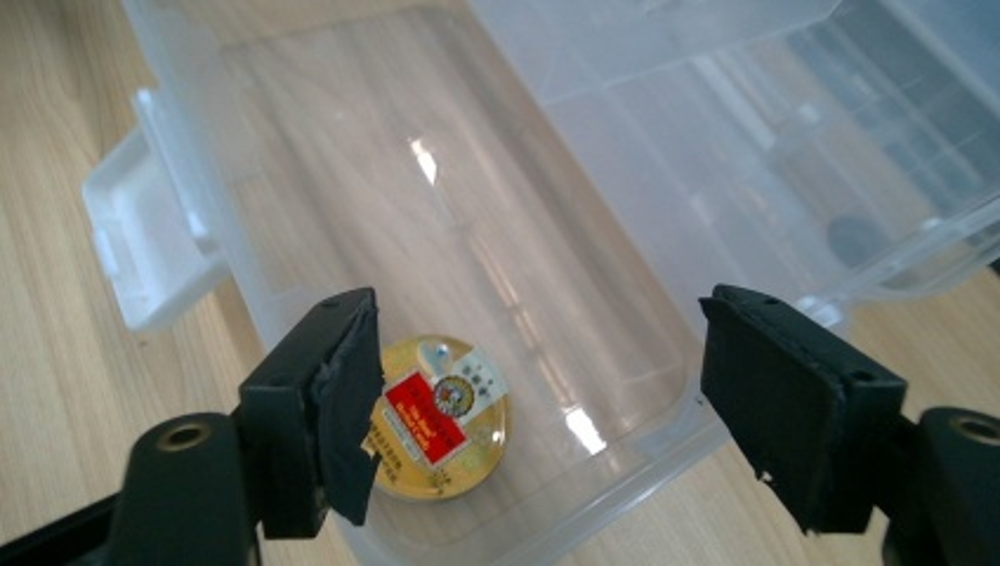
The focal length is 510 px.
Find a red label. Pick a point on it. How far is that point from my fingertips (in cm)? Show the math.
Where the fingertips would meet: at (539, 313), depth ≈ 11.2 cm
Red label: at (435, 430), depth ≈ 21.3 cm
Ahead = object depth − fingertip depth = 21.3 − 11.2 = 10.1 cm
Right of the fingertips ≈ -3.5 cm
Down from the fingertips ≈ 5.5 cm
Total distance = √(ahead² + right² + down²) = √(10.1² + (-3.5)² + 5.5²) = 12.0 cm
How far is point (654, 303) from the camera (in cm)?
29.0
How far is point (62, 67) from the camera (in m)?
0.29
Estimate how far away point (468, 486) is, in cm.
20.8
